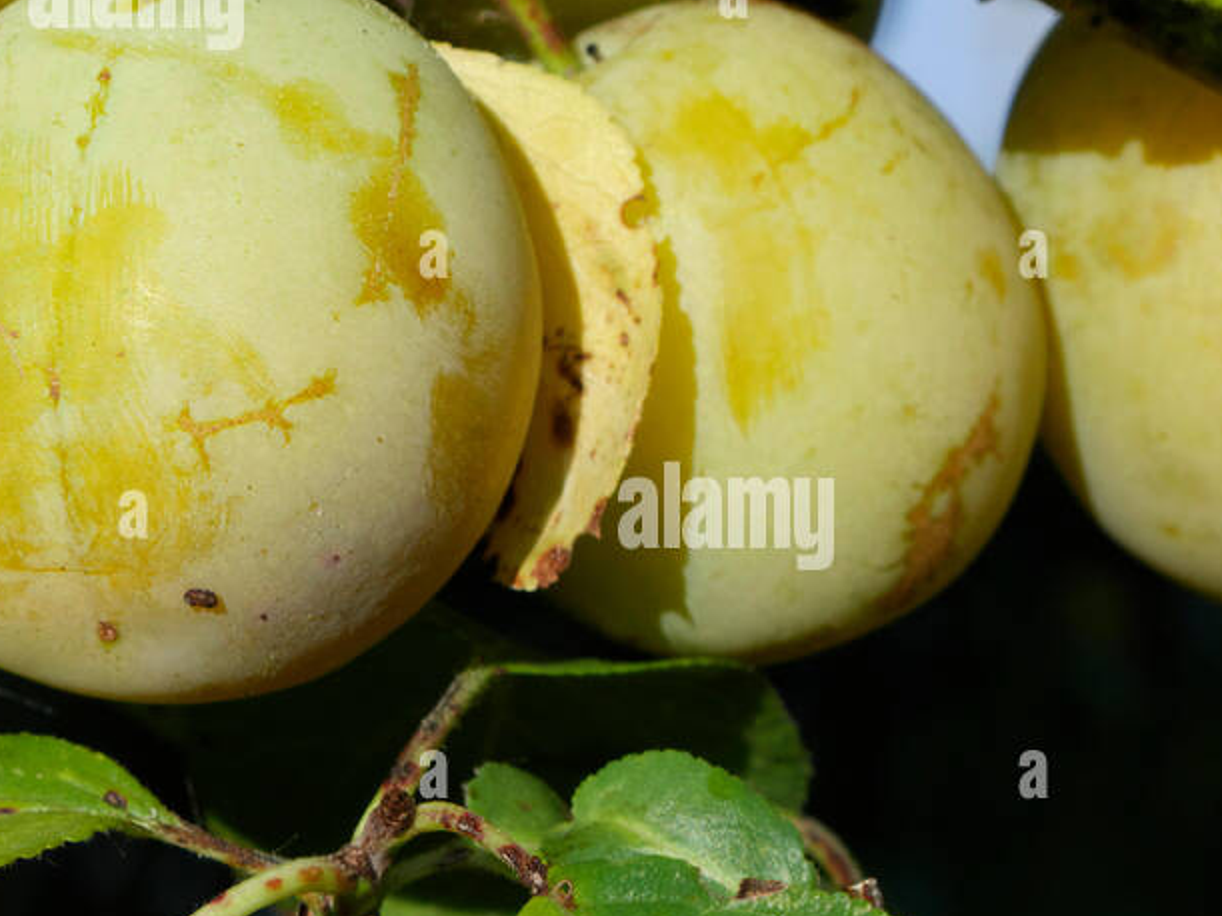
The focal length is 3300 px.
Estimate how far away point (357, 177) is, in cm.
16.9
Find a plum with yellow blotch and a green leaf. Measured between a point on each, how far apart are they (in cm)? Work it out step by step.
Plum with yellow blotch: at (177, 339), depth ≈ 16.6 cm
Green leaf: at (515, 723), depth ≈ 19.8 cm
Gap across the image ≈ 3.3 cm
Depth gap = 19.8 − 16.6 = 3.2 cm
Straight-line distance = √(gap across the image² + depth gap²) = √(3.3² + 3.2²) = 4.6 cm
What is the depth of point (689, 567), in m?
0.189
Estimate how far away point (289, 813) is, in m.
0.202
